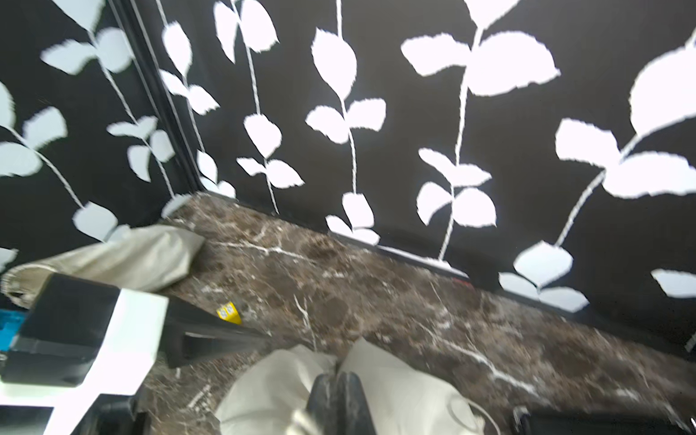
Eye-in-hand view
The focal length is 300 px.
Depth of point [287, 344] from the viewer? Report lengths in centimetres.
52.5
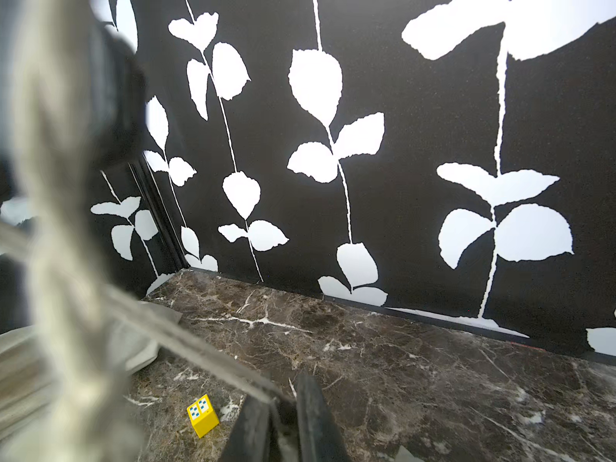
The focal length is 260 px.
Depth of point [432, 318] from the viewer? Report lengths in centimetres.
45.8
